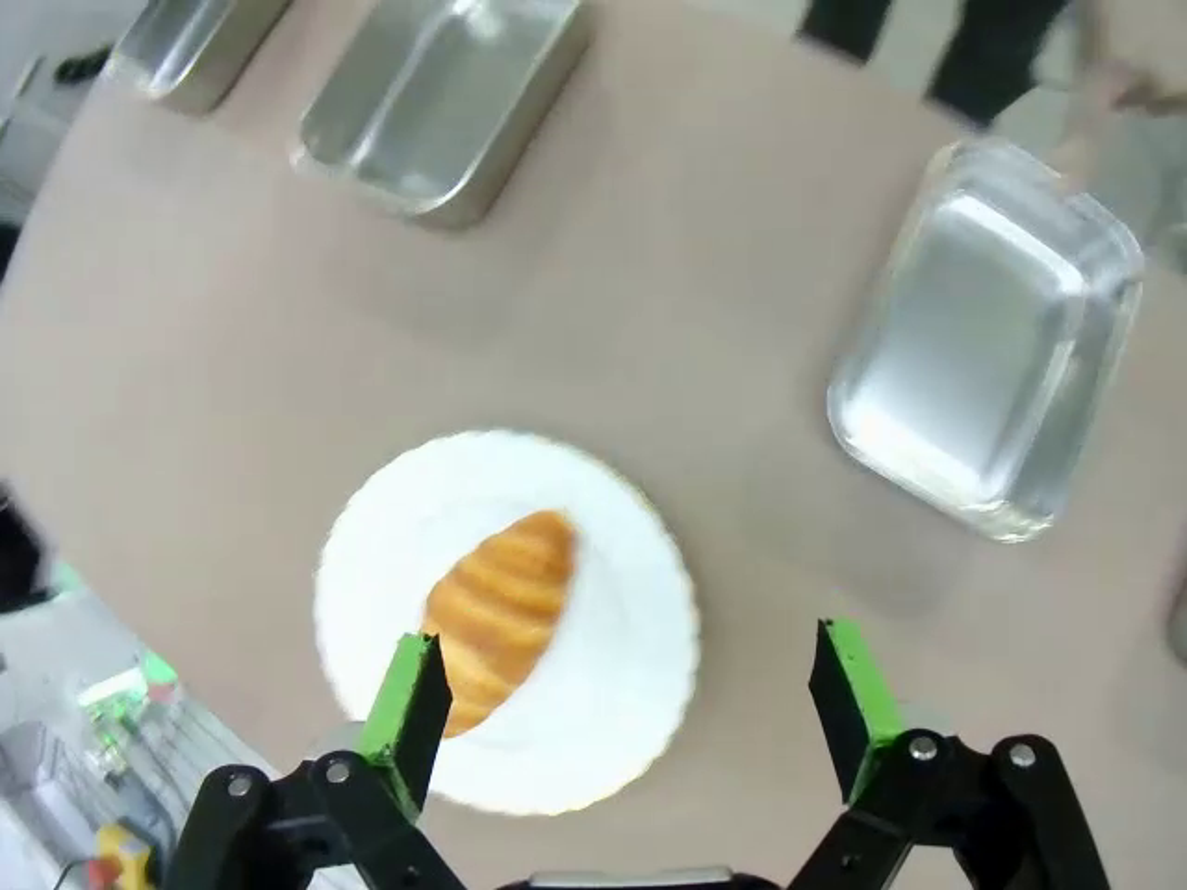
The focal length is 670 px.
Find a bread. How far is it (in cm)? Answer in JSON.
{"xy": [496, 607], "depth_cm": 33.7}
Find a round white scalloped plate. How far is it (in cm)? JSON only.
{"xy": [599, 705], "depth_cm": 35.2}
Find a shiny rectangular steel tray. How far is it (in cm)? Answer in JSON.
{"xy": [970, 381], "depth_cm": 32.6}
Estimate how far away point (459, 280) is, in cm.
37.9
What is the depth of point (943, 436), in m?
0.329
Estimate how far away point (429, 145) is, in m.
0.377
